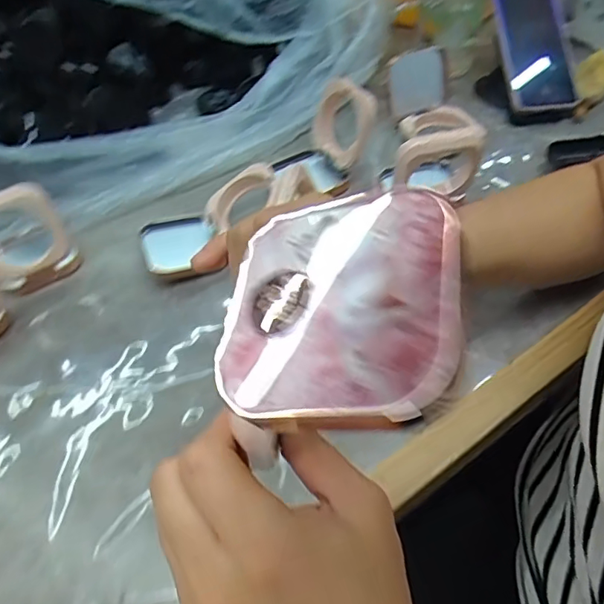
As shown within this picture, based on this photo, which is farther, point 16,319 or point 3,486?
point 16,319

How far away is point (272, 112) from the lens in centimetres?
59.0

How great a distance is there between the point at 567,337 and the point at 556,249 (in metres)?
0.066

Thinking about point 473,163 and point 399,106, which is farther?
point 399,106

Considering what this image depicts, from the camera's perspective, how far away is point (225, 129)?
55.5 cm

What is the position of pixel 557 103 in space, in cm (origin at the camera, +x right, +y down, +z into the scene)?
(29.2, -22.6, 59.6)

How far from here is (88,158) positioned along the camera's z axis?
0.522m

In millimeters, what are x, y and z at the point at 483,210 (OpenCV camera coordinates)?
(125, -63, 359)

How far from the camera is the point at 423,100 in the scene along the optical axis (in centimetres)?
62.9

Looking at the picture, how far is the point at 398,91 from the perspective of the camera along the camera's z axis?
0.602m

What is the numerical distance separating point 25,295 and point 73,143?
0.154m

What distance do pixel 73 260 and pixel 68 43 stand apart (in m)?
0.368

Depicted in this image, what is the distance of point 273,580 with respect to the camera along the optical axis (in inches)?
6.53

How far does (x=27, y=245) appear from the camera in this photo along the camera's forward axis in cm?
54.2

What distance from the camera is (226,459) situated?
18.2 centimetres

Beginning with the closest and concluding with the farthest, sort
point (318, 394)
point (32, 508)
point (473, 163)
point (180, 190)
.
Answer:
point (318, 394) < point (32, 508) < point (473, 163) < point (180, 190)

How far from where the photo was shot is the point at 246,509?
173 mm

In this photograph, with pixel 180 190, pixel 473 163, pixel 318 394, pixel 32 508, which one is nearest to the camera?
pixel 318 394

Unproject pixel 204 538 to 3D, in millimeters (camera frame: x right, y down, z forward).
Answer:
(-33, 80, 176)

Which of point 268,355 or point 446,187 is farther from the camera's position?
point 446,187

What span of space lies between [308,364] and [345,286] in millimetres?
27

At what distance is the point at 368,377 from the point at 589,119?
60.8 cm

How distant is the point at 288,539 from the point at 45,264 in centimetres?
40.7
